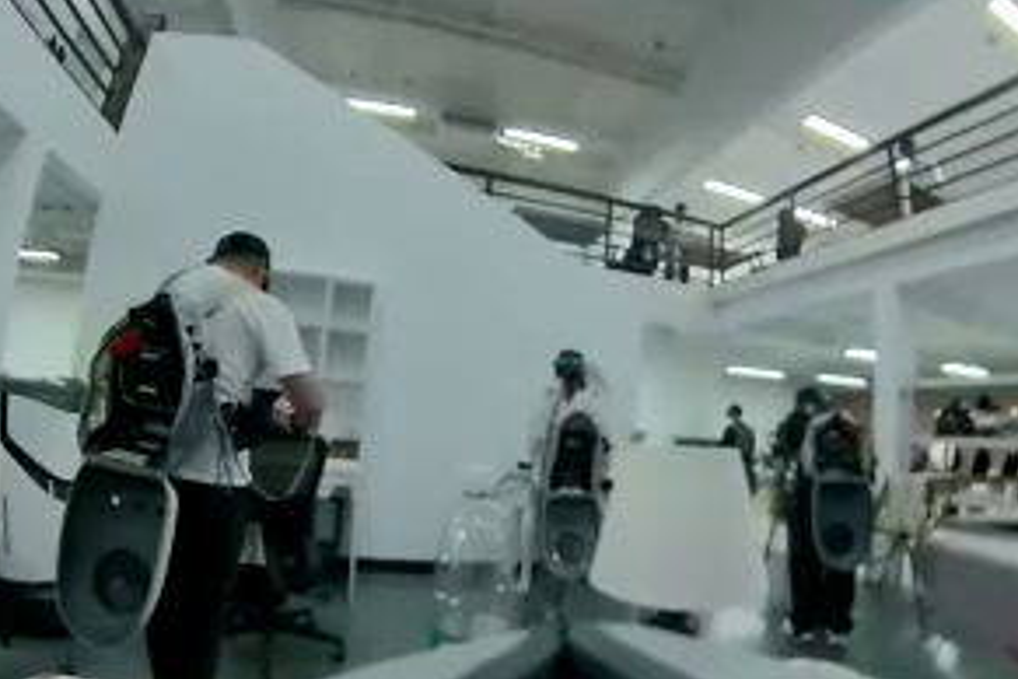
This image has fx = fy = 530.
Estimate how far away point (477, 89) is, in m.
6.079
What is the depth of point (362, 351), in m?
2.936
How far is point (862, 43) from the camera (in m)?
3.596
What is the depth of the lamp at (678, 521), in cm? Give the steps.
Actual size ≈ 17.1 cm
Edge pixels: (678, 446), (678, 610)
Apparent size = 610 - 446 = 164 px
Depth = focal length * actual size / apparent size = 530 * 17.1 / 164 = 55.3 cm
